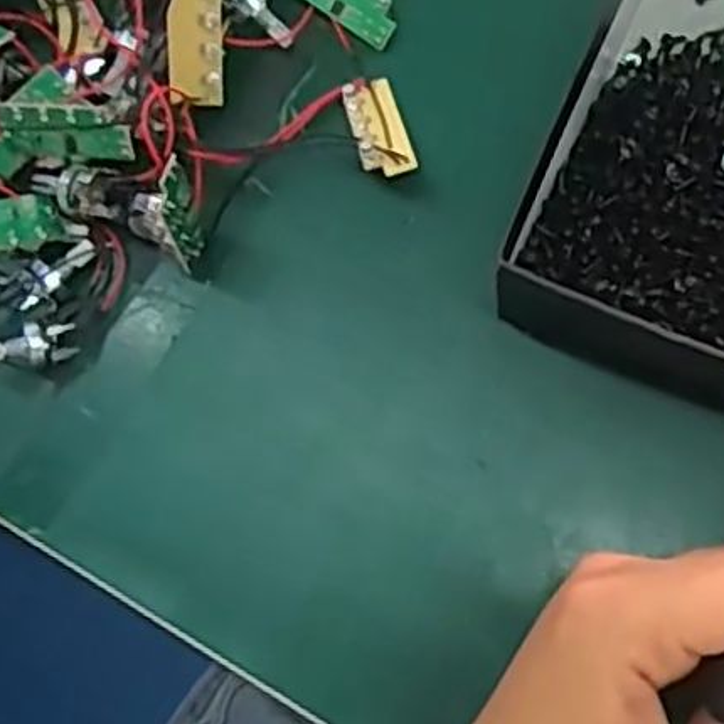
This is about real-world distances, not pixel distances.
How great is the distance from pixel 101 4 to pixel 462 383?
19.2 centimetres

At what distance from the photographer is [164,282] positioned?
0.36 metres

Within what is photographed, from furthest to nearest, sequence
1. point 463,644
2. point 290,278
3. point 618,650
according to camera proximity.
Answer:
point 290,278
point 463,644
point 618,650

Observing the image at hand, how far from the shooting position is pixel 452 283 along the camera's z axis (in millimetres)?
341

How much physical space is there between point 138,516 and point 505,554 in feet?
0.39

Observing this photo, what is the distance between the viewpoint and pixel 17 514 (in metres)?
0.34

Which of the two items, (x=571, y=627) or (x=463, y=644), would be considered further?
(x=463, y=644)

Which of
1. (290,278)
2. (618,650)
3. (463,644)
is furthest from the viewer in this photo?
(290,278)

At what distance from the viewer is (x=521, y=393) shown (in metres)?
0.33

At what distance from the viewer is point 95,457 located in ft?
1.11

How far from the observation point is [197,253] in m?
0.35

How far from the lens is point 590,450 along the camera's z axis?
12.61 inches

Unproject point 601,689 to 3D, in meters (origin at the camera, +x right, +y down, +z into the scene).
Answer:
(0.052, 0.071, 0.219)

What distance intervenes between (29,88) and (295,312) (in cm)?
11.2

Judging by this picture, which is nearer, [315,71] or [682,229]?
[682,229]

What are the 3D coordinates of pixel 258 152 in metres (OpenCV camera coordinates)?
(-0.036, -0.074, 0.358)

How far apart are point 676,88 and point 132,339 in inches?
8.08

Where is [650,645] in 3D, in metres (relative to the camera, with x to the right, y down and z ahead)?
(0.062, 0.061, 0.215)

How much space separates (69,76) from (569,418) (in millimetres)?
206

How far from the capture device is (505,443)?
0.32 m

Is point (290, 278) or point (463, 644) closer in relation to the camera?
point (463, 644)

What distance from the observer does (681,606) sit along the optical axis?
0.706ft

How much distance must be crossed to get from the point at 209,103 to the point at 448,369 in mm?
122
